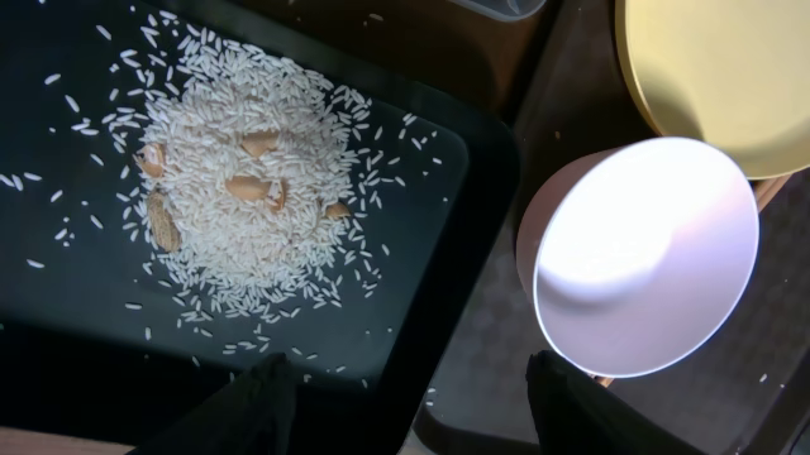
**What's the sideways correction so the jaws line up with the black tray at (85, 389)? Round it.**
Left by 15 cm

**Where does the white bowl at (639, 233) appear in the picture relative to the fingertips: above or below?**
Above

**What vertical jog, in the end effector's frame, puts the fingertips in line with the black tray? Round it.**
Down by 8 cm

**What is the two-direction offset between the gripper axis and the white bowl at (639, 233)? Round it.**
Right by 13 cm and down by 3 cm

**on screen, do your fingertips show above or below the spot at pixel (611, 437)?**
Above

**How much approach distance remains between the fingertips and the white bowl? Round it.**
14 cm

